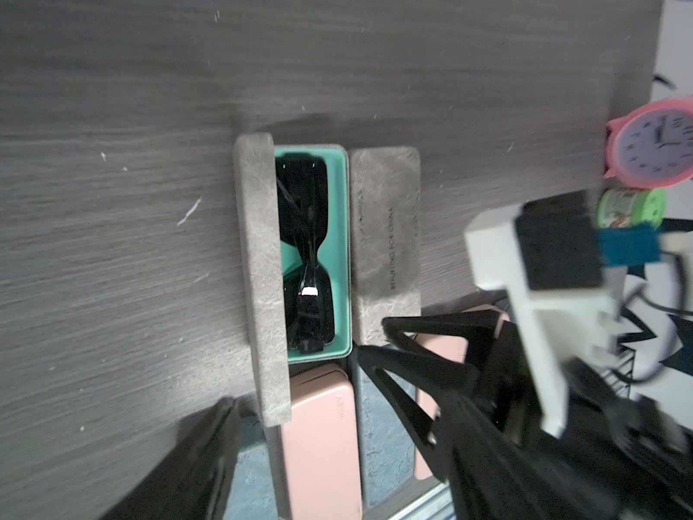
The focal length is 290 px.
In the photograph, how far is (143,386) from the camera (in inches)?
8.15

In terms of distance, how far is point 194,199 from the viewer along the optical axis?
199mm

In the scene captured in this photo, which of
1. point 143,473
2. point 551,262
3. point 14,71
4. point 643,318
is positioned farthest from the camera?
point 643,318

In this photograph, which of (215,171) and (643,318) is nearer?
(215,171)

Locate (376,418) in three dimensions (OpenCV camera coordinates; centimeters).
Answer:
(2.7, 13.8, 27.5)

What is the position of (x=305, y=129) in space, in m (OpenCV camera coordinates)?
(-0.033, -0.097, 0.227)

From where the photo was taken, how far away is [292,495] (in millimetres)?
239

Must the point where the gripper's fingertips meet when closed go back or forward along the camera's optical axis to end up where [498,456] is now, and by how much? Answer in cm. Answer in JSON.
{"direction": "back", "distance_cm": 3.0}

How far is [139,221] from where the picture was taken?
18.6cm

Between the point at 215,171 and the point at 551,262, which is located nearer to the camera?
the point at 551,262

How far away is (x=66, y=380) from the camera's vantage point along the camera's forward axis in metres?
0.184

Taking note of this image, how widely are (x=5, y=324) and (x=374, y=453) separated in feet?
0.954

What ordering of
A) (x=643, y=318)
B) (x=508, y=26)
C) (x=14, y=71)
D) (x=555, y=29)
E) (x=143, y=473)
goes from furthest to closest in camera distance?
(x=643, y=318) > (x=555, y=29) > (x=508, y=26) > (x=143, y=473) > (x=14, y=71)

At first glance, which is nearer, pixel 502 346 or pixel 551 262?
pixel 551 262

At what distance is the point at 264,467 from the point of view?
8.88 inches

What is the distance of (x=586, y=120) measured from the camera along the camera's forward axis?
1.314 feet

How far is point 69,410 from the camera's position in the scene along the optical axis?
0.189 meters

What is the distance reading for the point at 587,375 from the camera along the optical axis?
0.137 meters

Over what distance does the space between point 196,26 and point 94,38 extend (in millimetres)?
58

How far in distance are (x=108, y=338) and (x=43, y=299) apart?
0.137 ft

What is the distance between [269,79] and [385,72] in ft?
0.341

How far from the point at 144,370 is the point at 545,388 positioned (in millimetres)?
245

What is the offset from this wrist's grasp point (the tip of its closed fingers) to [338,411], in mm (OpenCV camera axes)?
(-3, 72, 154)

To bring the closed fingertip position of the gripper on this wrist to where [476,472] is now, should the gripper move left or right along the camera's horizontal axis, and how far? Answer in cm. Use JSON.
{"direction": "right", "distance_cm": 3.5}

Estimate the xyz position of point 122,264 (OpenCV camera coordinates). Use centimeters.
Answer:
(-14.9, 0.3, 18.6)

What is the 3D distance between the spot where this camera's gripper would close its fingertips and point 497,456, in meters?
0.048

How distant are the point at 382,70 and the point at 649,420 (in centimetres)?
26.5
